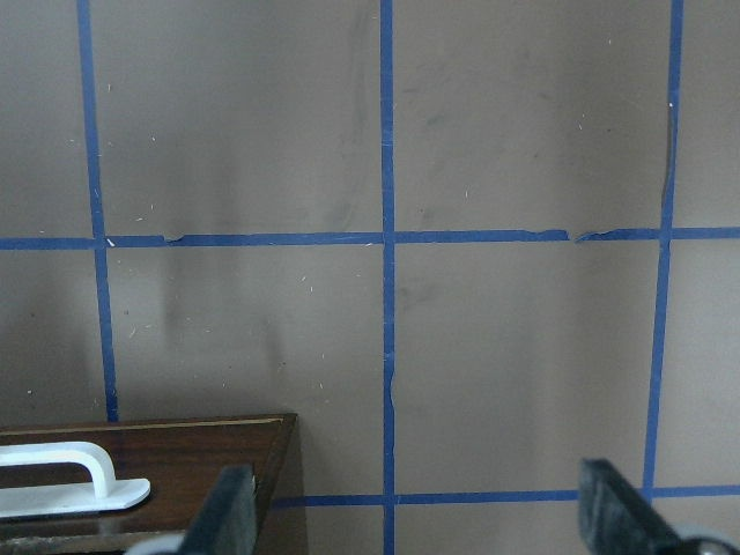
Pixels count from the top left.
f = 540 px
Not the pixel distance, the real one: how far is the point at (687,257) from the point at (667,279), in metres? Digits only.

0.025

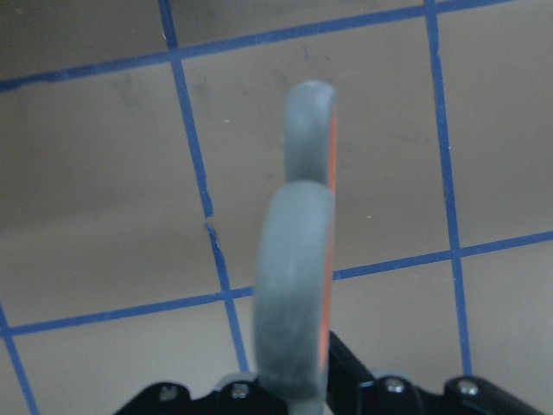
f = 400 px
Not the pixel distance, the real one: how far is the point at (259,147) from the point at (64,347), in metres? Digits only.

0.295

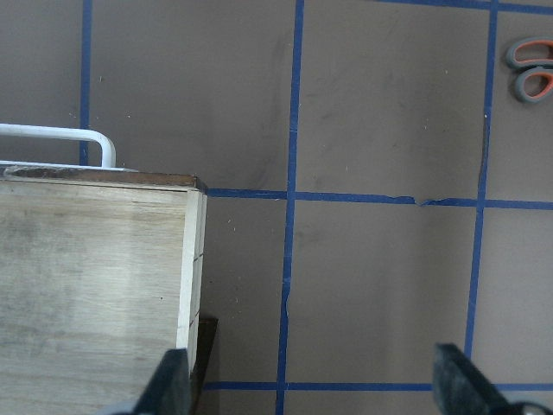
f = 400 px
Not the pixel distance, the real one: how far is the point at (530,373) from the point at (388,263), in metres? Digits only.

0.243

